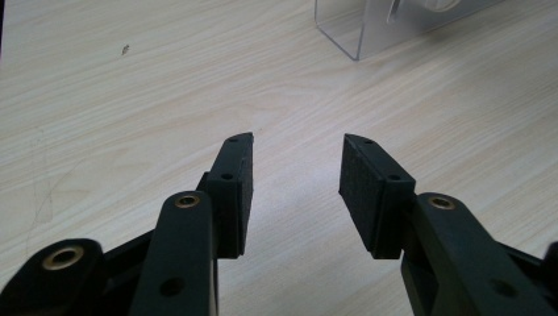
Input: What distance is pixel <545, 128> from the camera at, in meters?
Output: 0.192 meters
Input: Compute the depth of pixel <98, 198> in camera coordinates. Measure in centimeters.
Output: 18.1 centimeters
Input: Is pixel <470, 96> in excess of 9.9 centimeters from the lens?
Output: Yep
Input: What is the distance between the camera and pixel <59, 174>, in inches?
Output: 7.6 inches
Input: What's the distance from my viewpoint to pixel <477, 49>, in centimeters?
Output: 24.2 centimeters
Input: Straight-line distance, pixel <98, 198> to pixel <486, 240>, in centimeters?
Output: 20.0 centimeters
